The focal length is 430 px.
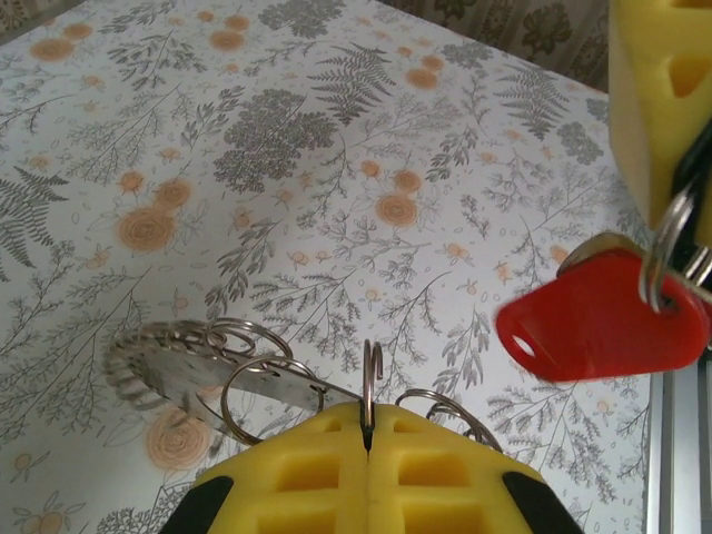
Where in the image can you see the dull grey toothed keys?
[150, 373]

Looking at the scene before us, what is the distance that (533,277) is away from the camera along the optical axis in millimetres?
395

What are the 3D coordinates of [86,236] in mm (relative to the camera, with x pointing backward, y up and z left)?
(-347, 25, 221)

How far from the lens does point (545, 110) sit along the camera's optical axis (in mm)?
536

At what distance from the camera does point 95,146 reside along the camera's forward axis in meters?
0.397

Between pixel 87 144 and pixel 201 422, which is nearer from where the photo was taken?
pixel 201 422

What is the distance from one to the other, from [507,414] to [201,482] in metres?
0.302

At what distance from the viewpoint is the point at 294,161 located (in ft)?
1.394

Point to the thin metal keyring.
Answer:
(371, 376)

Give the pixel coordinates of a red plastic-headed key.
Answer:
[601, 323]

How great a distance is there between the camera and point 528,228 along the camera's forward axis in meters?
0.427

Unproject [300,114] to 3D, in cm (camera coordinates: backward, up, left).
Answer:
(-46.3, 16.5, 6.3)

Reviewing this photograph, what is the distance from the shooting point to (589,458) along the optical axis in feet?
1.032

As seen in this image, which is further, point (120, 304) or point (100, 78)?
point (100, 78)

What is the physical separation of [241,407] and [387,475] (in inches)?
10.07

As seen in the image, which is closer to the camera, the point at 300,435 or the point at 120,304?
the point at 300,435

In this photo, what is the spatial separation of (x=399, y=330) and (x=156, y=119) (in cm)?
31.7

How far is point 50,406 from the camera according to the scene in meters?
0.278

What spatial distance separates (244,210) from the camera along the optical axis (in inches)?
15.12

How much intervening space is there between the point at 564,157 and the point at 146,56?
484 mm
